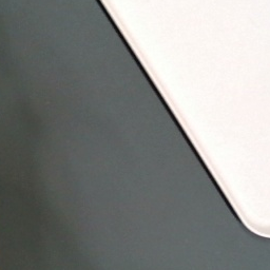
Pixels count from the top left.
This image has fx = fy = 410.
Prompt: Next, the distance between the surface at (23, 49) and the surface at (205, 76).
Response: 174 mm

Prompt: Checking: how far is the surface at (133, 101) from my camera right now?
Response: 391 mm

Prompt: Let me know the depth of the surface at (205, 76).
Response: 385 mm

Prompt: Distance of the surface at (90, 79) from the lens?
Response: 389 mm

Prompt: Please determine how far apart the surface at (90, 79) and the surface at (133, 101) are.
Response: 46 mm

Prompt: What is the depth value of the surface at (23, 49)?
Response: 387 mm

